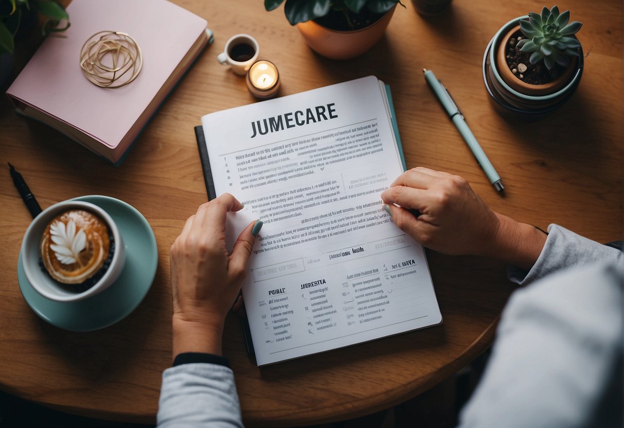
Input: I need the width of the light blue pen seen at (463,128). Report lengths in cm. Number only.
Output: 1
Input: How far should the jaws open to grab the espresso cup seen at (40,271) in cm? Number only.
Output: 9
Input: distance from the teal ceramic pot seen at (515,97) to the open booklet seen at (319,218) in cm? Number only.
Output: 23
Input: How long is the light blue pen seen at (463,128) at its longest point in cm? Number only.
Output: 15
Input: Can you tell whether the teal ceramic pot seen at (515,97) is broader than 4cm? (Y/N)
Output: Y.
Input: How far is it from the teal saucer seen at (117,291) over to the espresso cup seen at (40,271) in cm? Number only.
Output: 8
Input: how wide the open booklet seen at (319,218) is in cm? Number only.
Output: 19
